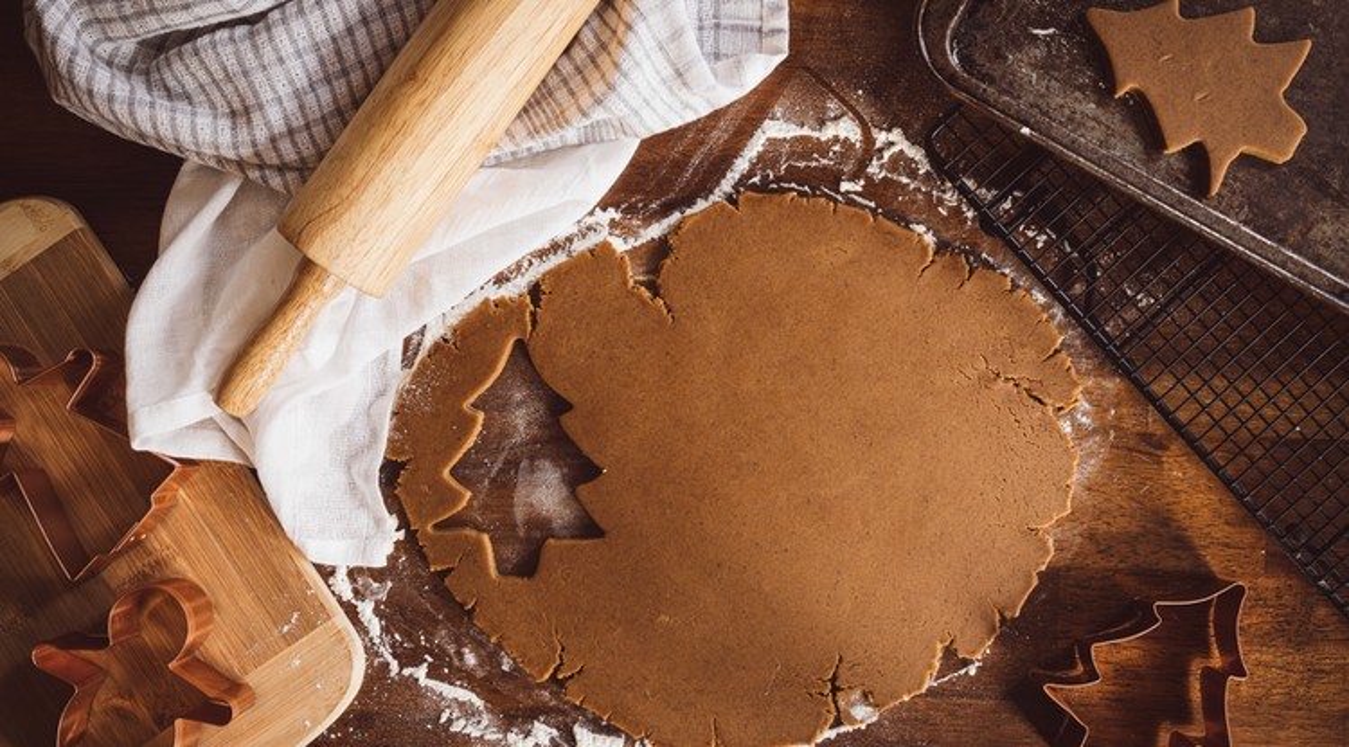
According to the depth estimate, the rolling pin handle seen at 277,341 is 18.3in from the camera.
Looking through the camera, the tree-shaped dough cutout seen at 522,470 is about 22.6in away.
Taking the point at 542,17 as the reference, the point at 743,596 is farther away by 4.0in.
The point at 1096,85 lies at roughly 21.1in from the camera.
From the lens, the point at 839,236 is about 21.9in away.
